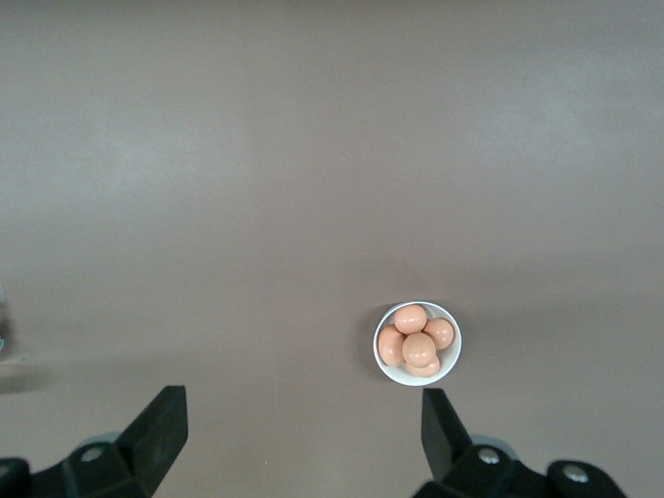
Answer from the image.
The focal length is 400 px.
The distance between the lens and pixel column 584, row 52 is 0.53 meters.
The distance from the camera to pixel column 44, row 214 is 0.56 meters.
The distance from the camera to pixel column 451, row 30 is 0.53 meters.
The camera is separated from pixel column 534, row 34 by 0.53 meters.
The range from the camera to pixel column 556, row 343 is 0.59 meters.
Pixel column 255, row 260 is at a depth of 0.57 meters.
